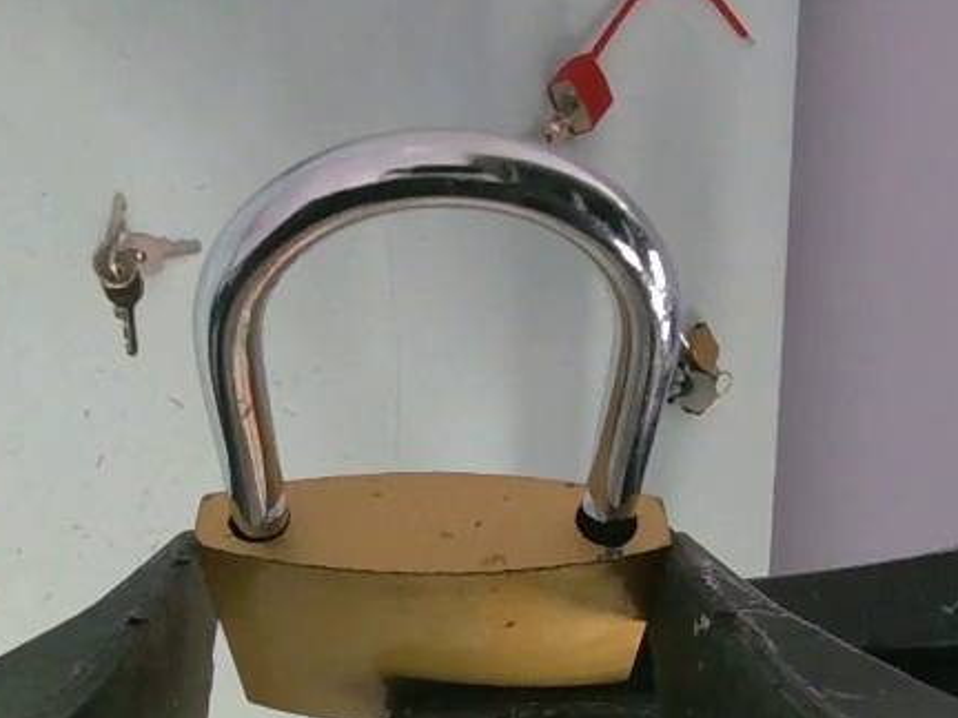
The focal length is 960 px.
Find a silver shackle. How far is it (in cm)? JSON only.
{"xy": [413, 169], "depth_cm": 9.5}
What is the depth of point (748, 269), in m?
0.723
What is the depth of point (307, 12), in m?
0.403
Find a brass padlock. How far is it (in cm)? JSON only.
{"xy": [466, 579], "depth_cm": 12.7}
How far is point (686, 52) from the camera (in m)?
0.642
